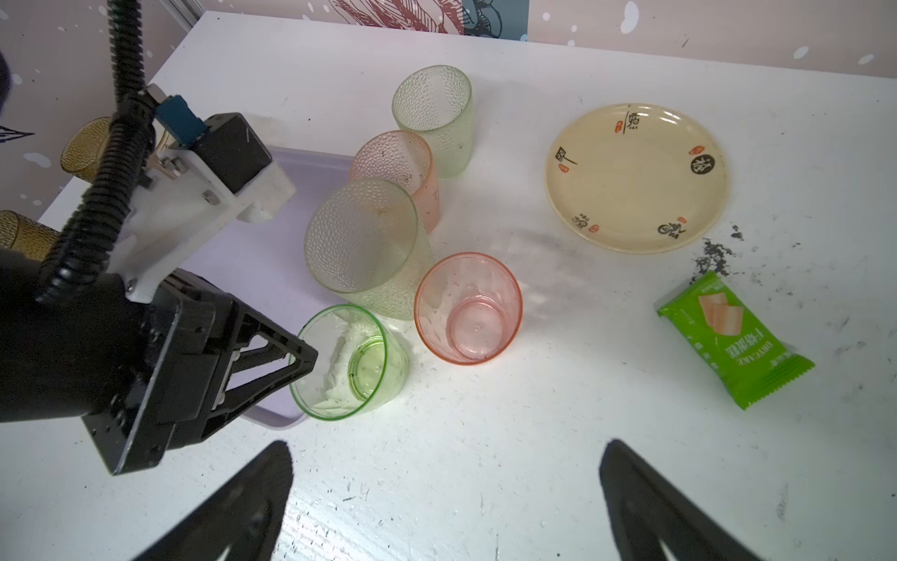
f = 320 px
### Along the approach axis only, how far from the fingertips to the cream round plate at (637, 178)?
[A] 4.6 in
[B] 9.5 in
[B] 9.5 in

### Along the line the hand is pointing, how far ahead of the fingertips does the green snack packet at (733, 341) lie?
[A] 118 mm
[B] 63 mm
[A] 118 mm

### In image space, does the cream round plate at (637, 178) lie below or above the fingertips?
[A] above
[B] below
[A] above

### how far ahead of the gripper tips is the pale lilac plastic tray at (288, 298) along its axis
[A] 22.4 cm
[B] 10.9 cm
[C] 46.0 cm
[A] 22.4 cm

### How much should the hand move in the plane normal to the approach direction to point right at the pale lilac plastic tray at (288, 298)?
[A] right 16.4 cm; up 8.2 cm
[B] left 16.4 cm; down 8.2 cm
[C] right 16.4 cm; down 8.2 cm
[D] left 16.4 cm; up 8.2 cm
[B] left 16.4 cm; down 8.2 cm

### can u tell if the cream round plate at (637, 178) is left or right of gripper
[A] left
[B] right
[B] right

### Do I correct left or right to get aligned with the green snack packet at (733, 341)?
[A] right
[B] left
[A] right

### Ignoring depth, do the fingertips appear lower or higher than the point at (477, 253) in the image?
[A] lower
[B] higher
[A] lower

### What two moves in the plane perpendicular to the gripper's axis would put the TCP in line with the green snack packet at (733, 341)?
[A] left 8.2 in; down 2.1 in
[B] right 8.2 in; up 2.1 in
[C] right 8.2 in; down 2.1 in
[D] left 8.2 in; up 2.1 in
[C] right 8.2 in; down 2.1 in

